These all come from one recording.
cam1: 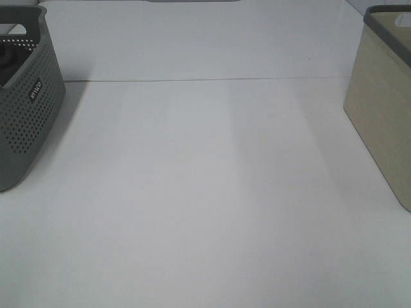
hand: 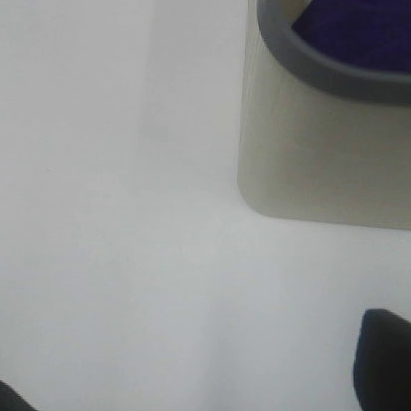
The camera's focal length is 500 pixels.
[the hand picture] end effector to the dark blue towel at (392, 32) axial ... 15 inches.
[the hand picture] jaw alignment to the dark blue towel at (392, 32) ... Right: 8 inches; up: 3 inches.
